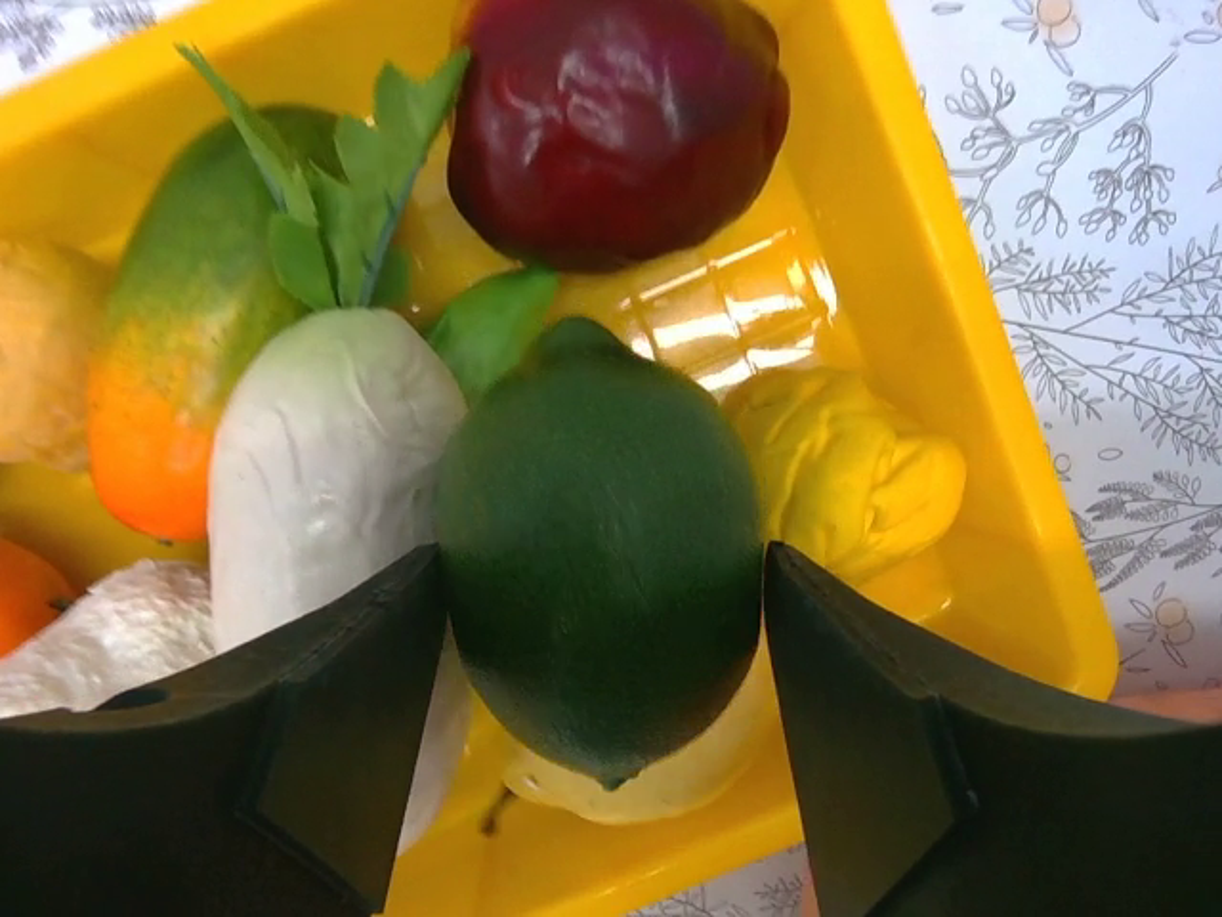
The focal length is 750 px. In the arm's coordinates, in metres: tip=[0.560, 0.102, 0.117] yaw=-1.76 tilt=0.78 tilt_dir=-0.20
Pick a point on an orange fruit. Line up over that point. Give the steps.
Orange fruit: pixel (35, 591)
Spot straight below the gripper: (604, 563)
Offset right in the picture ≈ -0.160 m
Offset up in the picture ≈ -0.021 m
Picture right, in the arm's axes = (cos(yaw), sin(yaw)) = (cos(-1.76), sin(-1.76)) = (-0.188, -0.982)
Picture up, in the arm's axes = (-sin(yaw), cos(yaw)) = (0.982, -0.188)
Move = offset right * picture right + offset up * picture up = -0.160 * (-0.188, -0.982) + (-0.021) * (0.982, -0.188) = (0.009, 0.161) m
Target = tip + move = (0.560, 0.102) + (0.009, 0.161) = (0.569, 0.263) m
Length of the move = sqrt(0.009^2 + 0.161^2) = 0.161 m
Lined up to begin with (within 0.02 m)? 0.161 >= 0.02, so no
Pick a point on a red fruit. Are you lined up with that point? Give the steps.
Red fruit: pixel (621, 125)
Spot straight below the gripper: (604, 563)
Offset right in the picture ≈ 0.004 m
Offset up in the picture ≈ 0.094 m
Picture right, in the arm's axes = (cos(yaw), sin(yaw)) = (cos(-1.76), sin(-1.76)) = (-0.188, -0.982)
Picture up, in the arm's axes = (-sin(yaw), cos(yaw)) = (0.982, -0.188)
Move = offset right * picture right + offset up * picture up = 0.004 * (-0.188, -0.982) + 0.094 * (0.982, -0.188) = (0.092, -0.022) m
Target = tip + move = (0.560, 0.102) + (0.092, -0.022) = (0.652, 0.080) m
Length of the move = sqrt(0.092^2 + (-0.022)^2) = 0.095 m
Lined up (within 0.02 m)? 0.095 >= 0.02, so no
